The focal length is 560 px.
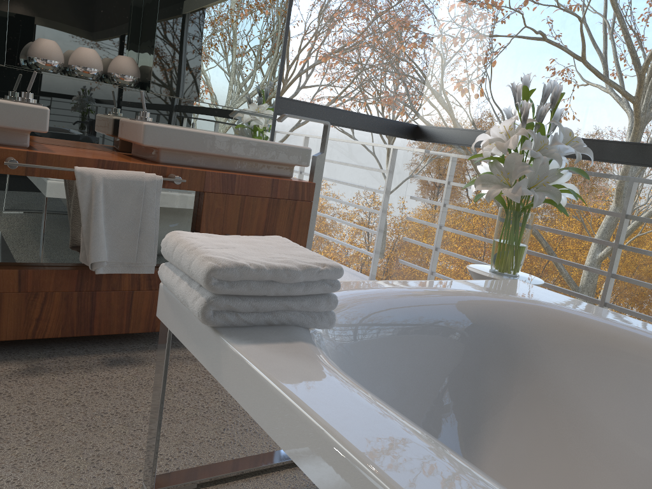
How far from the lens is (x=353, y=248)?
8466mm

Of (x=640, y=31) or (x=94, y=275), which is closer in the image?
(x=94, y=275)

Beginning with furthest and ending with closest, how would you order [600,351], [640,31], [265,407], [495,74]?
[495,74] > [640,31] > [600,351] > [265,407]

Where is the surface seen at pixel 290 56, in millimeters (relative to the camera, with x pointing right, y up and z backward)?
(-326, 1682, -5205)

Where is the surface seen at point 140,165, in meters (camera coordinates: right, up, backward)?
(-0.67, 0.27, -2.05)

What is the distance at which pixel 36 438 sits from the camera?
1.49 meters

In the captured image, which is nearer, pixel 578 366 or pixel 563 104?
pixel 578 366

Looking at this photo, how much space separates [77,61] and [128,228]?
83 centimetres

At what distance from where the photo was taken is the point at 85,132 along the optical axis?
2.35m

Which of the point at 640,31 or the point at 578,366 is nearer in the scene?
the point at 578,366

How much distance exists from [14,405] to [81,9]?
1684mm

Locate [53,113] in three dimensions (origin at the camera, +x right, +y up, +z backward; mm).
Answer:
(-1098, 506, -2272)

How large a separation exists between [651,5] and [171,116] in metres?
19.2

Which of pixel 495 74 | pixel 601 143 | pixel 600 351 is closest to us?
pixel 600 351

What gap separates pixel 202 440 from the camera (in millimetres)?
1607

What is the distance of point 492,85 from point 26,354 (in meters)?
4.62

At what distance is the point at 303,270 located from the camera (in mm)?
1119

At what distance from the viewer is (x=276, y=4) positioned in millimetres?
2696

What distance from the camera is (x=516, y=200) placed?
2052 millimetres

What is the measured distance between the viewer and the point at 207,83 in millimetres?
2576

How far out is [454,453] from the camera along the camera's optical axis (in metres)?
0.75

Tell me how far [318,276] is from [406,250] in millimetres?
55998

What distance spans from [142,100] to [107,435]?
4.22 ft
